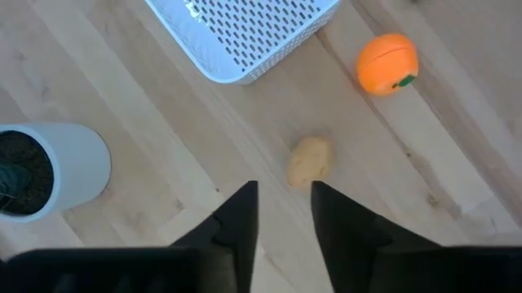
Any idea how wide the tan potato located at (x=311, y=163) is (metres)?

0.043 m.

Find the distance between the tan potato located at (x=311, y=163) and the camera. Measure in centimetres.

26.6 cm.

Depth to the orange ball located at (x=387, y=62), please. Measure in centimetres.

23.0 cm.

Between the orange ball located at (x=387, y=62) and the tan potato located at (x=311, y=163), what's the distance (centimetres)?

11.5 cm.

